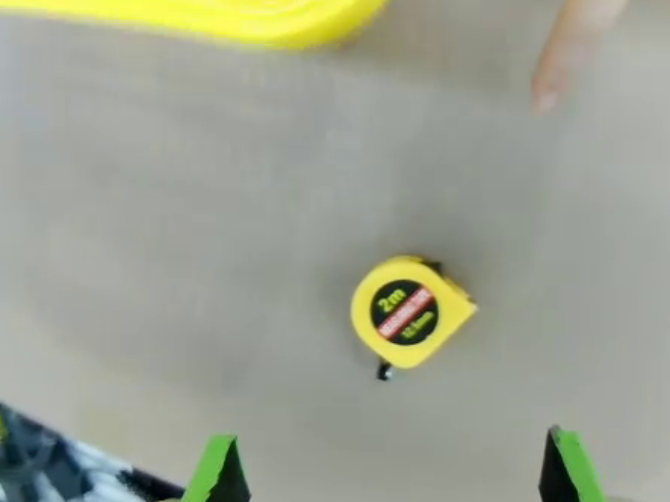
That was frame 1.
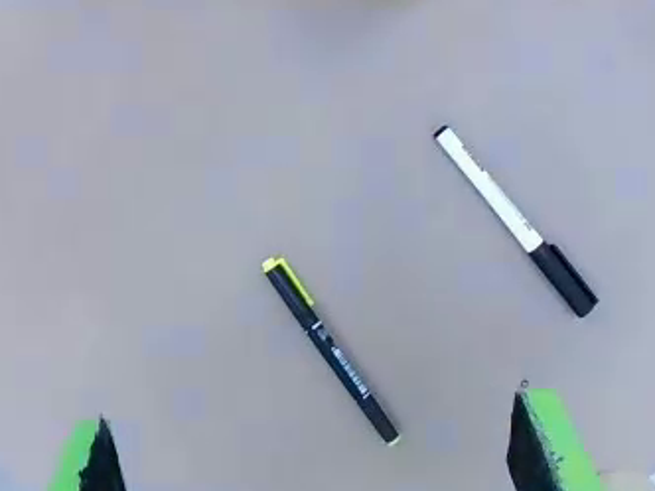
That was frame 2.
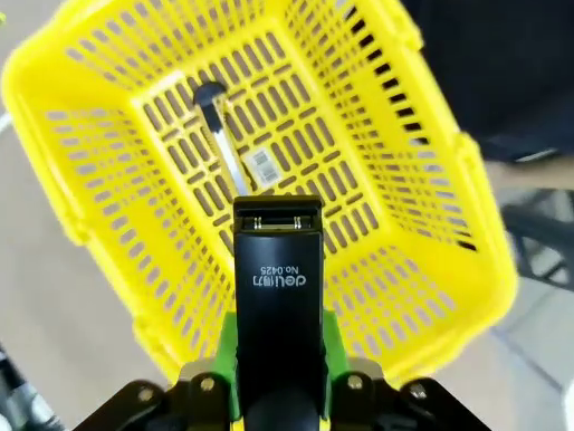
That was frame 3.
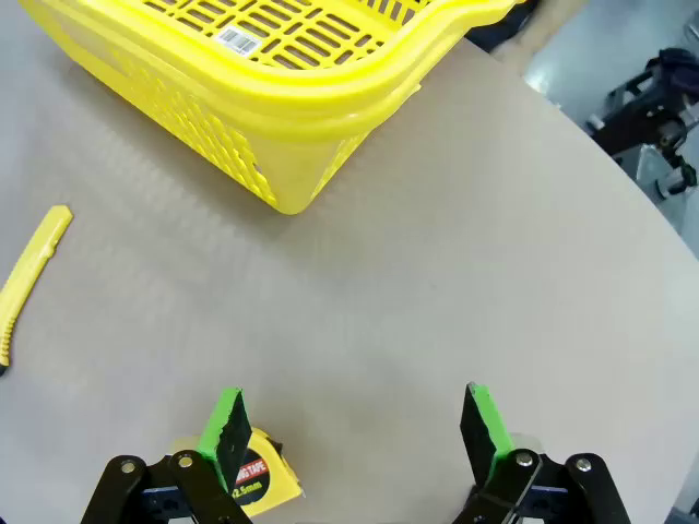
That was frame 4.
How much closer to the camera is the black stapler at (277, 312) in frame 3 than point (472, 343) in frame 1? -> 0.209 m
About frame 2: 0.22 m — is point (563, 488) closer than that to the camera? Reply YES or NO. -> YES
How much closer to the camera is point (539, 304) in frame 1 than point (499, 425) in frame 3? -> 0.233 m
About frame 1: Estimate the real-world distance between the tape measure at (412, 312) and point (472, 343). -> 0.051 m
